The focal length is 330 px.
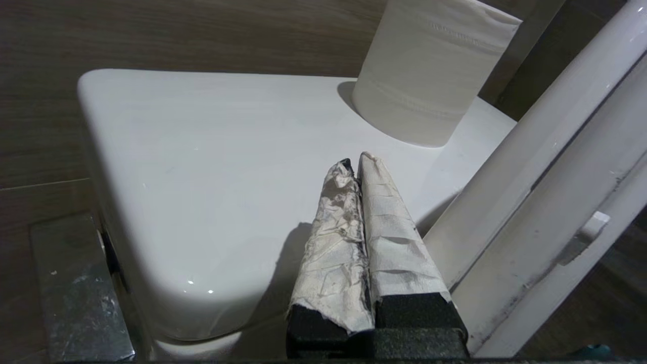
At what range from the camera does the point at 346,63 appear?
573 millimetres

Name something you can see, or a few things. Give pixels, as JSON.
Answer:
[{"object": "tank lid", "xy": [201, 151]}]
